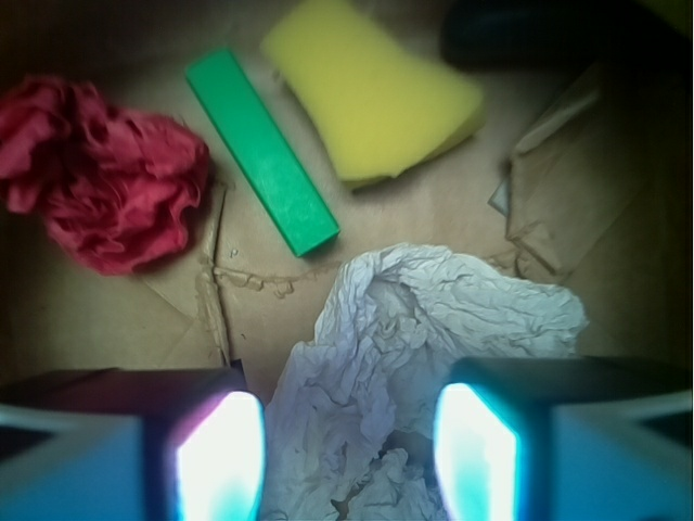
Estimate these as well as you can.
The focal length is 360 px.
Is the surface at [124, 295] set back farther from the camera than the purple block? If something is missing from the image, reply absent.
absent
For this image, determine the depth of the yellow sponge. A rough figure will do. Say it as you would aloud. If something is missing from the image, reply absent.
ten centimetres
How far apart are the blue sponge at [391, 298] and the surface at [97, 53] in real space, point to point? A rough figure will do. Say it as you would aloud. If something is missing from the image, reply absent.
absent
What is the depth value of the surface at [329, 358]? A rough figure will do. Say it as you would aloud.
eleven centimetres
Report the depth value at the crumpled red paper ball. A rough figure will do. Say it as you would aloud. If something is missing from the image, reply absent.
ten centimetres
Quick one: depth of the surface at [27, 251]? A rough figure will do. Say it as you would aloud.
thirteen centimetres
